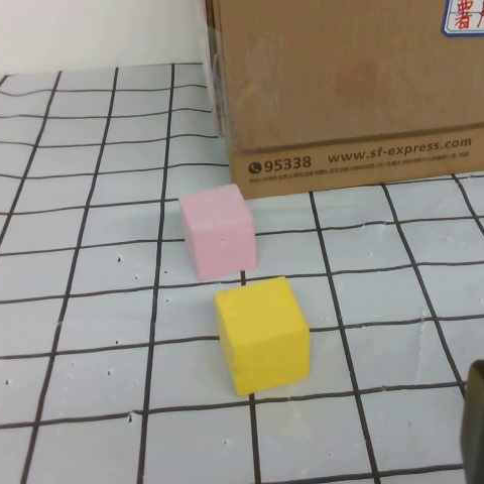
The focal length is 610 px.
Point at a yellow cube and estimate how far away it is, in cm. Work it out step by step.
Location: (262, 335)
Endpoints: (251, 285), (278, 386)
Size in pixels = sqrt((278 - 251)^2 + (386 - 285)^2) = 105 px
True size: about 4.9 cm
Depth = focal length * true size / size in pixels = 610 * 4.9 / 105 = 28.5 cm
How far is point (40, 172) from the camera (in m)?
0.428
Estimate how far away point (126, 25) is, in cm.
52.7
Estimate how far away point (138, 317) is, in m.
0.321
